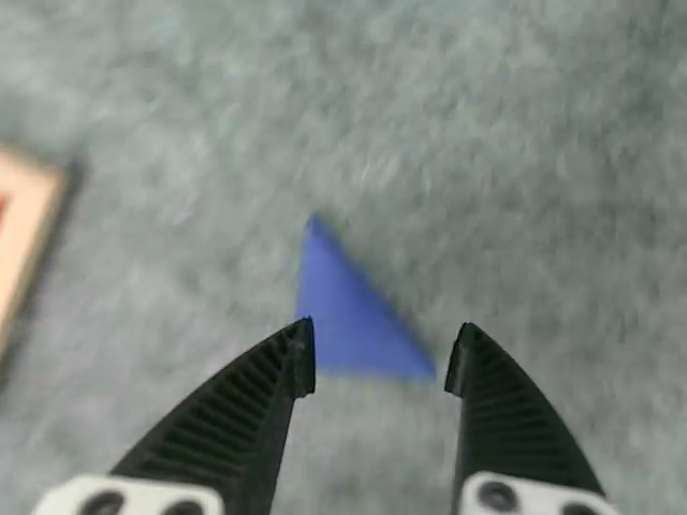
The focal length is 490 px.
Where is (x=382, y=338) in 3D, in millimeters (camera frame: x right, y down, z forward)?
(15, 29, 163)

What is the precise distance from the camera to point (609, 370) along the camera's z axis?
17.5 cm

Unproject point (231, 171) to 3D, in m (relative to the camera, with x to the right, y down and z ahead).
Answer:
(-0.032, -0.024, 0.145)

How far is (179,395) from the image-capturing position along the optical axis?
166 mm

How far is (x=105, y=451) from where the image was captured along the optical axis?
0.169 m

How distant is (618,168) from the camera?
0.507 ft

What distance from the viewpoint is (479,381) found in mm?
102

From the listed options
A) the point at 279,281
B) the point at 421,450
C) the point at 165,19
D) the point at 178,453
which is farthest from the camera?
the point at 421,450

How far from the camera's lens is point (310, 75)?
0.140m

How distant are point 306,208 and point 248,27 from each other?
5.3 cm

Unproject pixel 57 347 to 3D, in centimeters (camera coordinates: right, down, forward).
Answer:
(-9.0, 3.1, 15.7)

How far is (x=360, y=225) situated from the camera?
0.154 meters

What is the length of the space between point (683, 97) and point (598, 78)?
2.9 centimetres

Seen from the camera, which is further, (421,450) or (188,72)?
(421,450)

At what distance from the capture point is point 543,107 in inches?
5.80

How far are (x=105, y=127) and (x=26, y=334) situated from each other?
0.072 m

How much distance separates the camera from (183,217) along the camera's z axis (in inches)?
5.81

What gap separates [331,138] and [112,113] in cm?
6.2

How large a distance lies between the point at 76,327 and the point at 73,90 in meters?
0.072

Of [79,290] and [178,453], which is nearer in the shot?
[178,453]

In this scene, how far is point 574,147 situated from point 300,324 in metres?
0.102

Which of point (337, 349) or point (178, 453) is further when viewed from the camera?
point (337, 349)

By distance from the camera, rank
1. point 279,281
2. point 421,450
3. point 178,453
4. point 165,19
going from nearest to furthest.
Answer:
1. point 178,453
2. point 165,19
3. point 279,281
4. point 421,450
